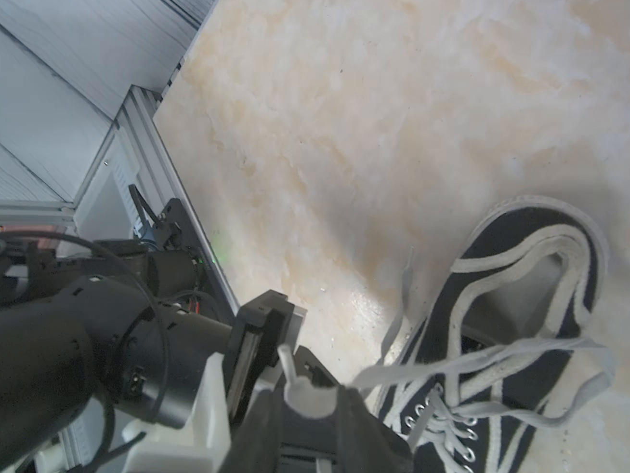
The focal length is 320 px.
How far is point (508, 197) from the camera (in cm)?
23.5
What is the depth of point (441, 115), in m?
0.263
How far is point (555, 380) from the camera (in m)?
0.182
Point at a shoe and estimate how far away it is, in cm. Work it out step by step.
Pixel: (471, 379)
Edge pixels: (438, 295), (578, 408)
Size in pixels = sqrt((578 - 438)^2 + (408 - 295)^2) = 180 px
Real size ≈ 11.3 cm
Depth = focal length * real size / size in pixels = 320 * 11.3 / 180 = 20.1 cm
